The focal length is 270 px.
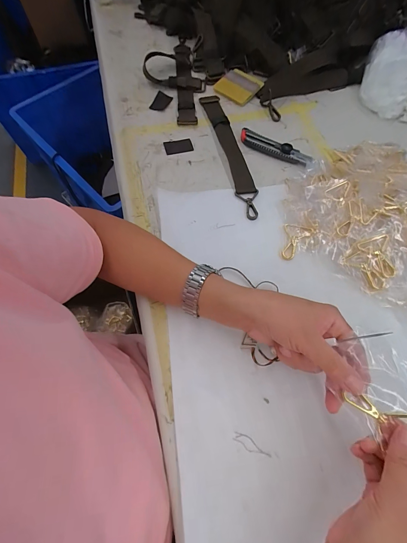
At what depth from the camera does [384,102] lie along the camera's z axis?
0.571 m

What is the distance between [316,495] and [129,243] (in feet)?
1.183

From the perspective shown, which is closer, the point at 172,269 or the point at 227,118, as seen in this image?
the point at 172,269

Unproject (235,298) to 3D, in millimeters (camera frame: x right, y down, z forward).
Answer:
(38, 32, 318)

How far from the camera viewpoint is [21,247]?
229 mm

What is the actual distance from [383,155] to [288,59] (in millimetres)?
318

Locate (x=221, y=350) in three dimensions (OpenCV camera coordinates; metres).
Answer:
(0.024, 0.105, 0.363)

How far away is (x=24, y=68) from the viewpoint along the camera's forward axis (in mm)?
1365

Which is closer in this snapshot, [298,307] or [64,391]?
[64,391]

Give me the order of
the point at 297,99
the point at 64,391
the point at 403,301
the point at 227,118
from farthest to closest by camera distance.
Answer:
the point at 297,99
the point at 227,118
the point at 403,301
the point at 64,391

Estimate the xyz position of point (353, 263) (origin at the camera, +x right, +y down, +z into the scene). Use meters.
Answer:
(0.227, -0.013, 0.415)

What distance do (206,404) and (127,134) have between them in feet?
1.677

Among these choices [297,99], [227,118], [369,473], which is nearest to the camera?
[369,473]

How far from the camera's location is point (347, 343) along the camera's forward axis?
0.300 m

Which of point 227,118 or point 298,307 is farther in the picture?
point 227,118

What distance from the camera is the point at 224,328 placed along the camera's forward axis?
0.367 metres

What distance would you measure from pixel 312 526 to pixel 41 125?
156.8 cm

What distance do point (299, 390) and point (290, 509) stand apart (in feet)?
0.396

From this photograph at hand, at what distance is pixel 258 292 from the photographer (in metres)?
0.316

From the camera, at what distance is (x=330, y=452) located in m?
0.320

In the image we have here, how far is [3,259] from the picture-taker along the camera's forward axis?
0.679 feet

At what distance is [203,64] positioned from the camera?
63.9 centimetres

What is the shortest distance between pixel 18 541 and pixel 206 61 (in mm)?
809
